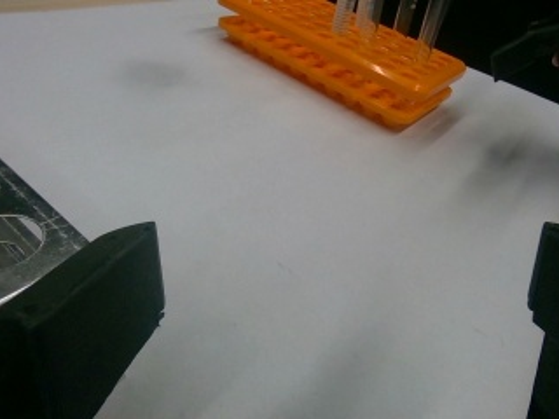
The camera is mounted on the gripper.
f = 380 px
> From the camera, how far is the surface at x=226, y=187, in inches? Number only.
9.5
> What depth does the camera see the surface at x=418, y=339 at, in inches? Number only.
7.2
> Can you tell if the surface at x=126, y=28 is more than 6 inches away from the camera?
yes
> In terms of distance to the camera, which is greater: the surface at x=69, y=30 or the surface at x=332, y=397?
surface at x=69, y=30
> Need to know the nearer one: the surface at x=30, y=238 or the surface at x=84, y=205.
surface at x=30, y=238
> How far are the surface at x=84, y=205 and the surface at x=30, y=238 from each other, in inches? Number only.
4.6
